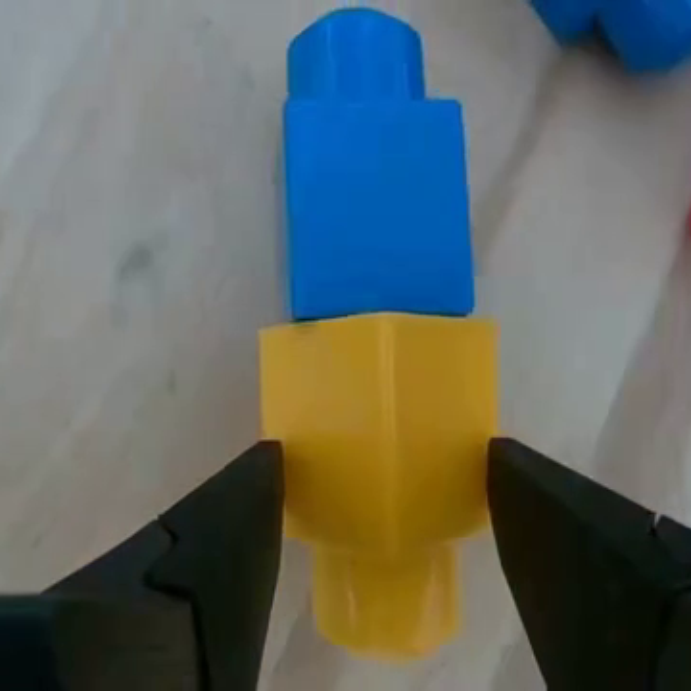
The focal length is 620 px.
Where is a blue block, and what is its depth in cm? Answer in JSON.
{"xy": [377, 183], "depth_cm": 10.5}
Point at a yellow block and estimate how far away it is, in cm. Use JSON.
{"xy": [379, 452], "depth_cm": 9.8}
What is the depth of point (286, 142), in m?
0.105
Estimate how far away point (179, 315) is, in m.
0.122
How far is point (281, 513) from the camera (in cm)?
9.6
